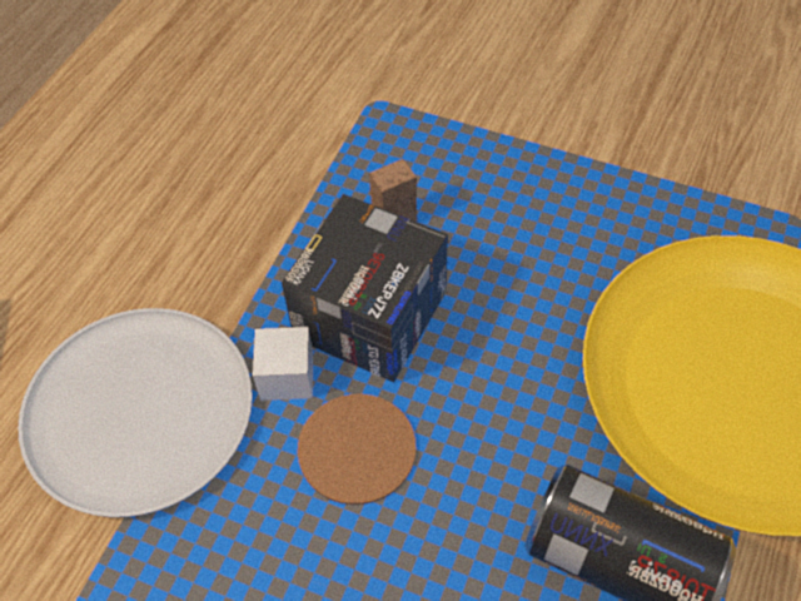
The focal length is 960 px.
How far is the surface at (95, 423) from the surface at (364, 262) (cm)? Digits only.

24

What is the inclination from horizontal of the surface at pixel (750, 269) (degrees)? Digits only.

26

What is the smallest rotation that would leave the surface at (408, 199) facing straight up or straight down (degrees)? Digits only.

90

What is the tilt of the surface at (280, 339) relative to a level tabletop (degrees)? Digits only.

0

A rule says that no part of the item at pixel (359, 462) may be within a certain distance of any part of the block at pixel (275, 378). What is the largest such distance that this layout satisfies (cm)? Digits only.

1

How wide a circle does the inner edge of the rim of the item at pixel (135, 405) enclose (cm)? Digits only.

17

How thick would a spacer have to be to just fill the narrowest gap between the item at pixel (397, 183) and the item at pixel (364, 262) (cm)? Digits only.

3

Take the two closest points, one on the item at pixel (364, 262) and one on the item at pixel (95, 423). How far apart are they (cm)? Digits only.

4

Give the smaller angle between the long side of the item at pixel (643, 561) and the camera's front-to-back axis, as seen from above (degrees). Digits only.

61

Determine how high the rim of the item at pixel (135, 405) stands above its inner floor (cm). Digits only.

1

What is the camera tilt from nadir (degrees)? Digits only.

33

